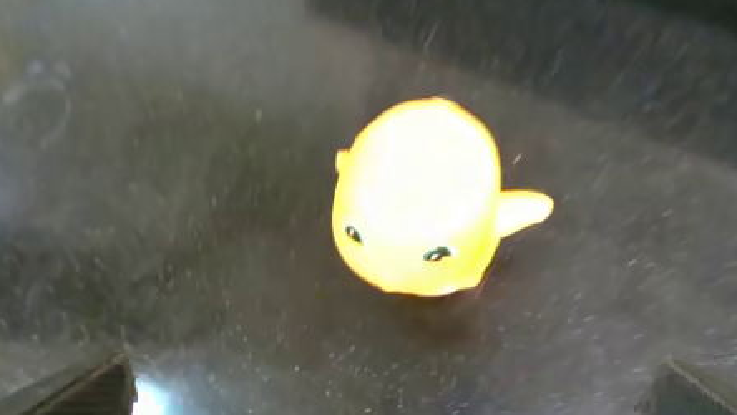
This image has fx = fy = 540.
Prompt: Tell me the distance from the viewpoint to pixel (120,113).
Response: 369 mm

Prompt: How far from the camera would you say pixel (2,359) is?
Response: 314 mm

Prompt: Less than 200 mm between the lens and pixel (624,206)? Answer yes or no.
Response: No

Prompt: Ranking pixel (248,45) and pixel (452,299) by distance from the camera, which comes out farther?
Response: Pixel (248,45)

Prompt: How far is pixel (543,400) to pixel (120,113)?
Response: 322 mm

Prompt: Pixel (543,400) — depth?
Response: 270 mm

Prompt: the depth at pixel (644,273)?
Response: 286 mm

